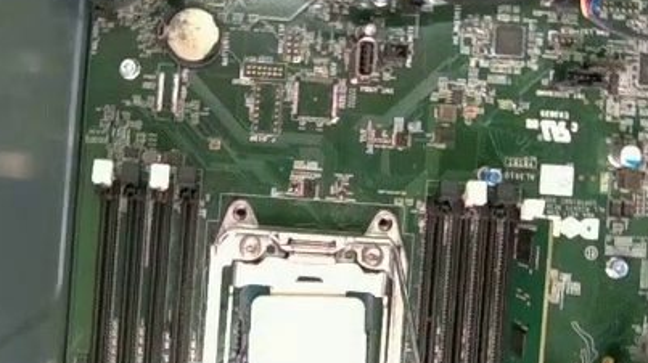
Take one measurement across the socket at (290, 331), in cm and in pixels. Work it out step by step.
Real size ≈ 8.0 cm
Edge pixels: (207, 325), (415, 340)
Size in pixels = √((415 - 207)² + (340 - 325)²) = 209 px
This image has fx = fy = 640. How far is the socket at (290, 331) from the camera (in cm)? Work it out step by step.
Distance from the camera = focal length × real size / size in pixels = 640 × 8.0 / 209 = 24.5 cm
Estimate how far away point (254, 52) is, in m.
0.247
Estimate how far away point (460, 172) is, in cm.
24.7
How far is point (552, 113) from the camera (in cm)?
24.8
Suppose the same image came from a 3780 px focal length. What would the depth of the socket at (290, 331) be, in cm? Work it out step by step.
Distance from the camera = focal length × real size / size in pixels = 3780 × 8.0 / 209 = 144.7 cm
